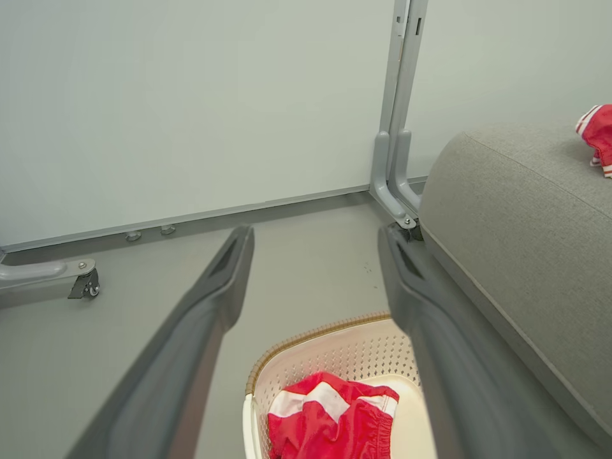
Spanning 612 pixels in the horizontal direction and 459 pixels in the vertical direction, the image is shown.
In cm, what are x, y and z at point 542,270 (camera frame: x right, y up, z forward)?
(33.0, -5.8, 42.8)

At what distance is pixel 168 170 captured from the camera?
706mm

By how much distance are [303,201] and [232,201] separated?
0.642ft

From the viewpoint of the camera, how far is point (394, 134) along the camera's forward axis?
832mm

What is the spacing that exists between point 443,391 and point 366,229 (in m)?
0.808

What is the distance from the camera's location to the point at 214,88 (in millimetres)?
635

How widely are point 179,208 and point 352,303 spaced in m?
0.474

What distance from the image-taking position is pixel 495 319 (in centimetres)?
54.1

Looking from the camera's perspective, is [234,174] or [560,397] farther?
[234,174]

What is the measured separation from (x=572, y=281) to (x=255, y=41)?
664 mm

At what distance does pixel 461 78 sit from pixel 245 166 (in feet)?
1.993

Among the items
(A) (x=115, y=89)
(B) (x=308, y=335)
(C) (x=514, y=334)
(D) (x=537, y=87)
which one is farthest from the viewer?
(D) (x=537, y=87)

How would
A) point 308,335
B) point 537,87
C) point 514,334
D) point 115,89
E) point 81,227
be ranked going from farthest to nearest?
point 537,87 > point 81,227 > point 115,89 > point 514,334 > point 308,335

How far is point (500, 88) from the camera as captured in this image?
33.53 inches

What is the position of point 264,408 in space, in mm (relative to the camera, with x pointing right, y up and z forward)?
(-55, -237, 416)

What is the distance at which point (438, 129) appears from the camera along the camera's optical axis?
0.870 m

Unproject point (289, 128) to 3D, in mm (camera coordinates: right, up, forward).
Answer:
(-40, 242, 737)

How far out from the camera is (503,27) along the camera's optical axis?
2.445 feet

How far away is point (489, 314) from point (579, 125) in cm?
33.3

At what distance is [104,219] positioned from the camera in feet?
2.385

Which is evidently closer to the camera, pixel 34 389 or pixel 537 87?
pixel 34 389

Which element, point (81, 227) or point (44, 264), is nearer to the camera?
point (44, 264)

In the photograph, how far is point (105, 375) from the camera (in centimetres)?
54.7
